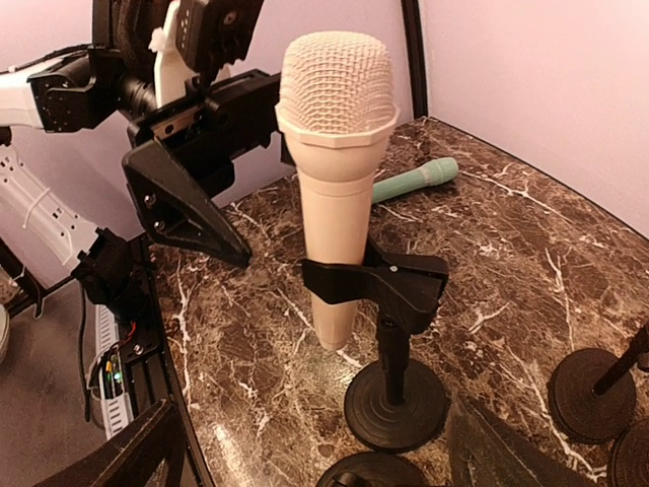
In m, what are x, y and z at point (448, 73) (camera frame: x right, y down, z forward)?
(0.304, -0.389, 0.687)

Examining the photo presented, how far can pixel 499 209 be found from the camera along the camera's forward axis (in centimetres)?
51.4

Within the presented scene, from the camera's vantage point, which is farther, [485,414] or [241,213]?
[241,213]

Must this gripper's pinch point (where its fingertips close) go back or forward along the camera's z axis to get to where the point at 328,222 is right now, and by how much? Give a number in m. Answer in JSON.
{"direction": "forward", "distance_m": 0.072}

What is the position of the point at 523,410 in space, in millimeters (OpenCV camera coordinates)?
(221, 176, 295)

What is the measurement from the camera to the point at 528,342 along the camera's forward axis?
0.348 metres

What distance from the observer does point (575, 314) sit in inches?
13.86

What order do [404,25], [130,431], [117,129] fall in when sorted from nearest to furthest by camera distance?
[130,431] < [117,129] < [404,25]

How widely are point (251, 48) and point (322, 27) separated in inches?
6.15

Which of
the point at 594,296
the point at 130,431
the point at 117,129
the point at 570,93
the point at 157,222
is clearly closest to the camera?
the point at 130,431

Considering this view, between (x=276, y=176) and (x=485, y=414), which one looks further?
(x=276, y=176)

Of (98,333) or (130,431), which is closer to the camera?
(130,431)

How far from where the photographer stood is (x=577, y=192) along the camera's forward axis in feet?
1.722

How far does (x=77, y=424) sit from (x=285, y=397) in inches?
12.48

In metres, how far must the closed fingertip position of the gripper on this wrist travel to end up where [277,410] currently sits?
0.303

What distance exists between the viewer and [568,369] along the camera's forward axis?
29.6cm

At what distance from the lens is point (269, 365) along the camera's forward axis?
0.406m

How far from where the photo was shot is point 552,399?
0.285 meters

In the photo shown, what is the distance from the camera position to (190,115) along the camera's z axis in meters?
0.186

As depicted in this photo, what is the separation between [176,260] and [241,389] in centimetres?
29.2

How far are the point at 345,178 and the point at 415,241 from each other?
38.7 centimetres

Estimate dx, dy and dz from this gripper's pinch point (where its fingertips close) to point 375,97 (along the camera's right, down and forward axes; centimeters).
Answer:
(2.2, -10.5, 2.5)

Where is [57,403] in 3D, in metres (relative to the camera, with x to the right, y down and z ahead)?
(-0.402, 0.248, 0.399)

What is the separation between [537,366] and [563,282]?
0.452ft

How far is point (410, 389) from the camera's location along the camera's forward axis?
13.09 inches

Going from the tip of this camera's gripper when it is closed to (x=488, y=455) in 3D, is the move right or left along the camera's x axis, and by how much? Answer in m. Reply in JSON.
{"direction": "right", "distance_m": 0.042}

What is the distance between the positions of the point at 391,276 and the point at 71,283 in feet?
2.296
